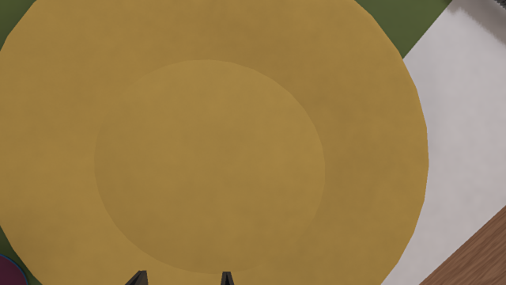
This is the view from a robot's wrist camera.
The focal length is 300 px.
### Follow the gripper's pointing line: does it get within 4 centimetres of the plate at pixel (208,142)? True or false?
True

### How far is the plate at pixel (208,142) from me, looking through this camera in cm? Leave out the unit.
19.3

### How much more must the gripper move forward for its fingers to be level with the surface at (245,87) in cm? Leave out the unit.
9.5

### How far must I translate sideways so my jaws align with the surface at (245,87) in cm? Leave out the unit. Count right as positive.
+2.0

